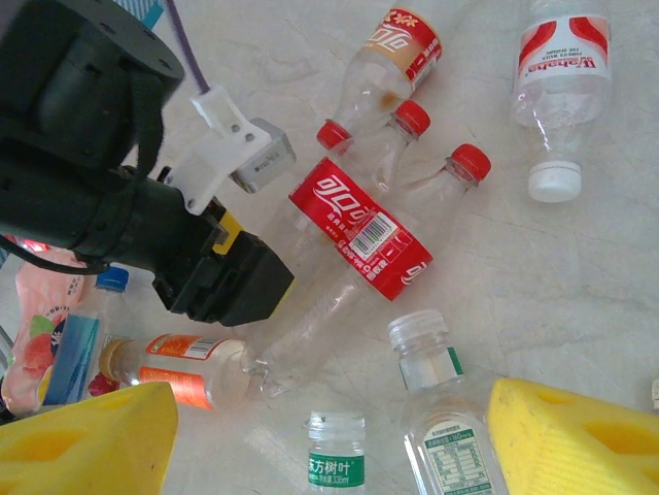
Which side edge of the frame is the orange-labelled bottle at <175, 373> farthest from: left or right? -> right
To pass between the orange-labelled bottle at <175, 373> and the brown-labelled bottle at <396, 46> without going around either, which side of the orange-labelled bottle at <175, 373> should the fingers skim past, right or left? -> right
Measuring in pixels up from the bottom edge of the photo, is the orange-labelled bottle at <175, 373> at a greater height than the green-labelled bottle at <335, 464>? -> yes
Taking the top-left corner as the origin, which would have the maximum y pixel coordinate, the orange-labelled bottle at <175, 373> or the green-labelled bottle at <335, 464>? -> the green-labelled bottle
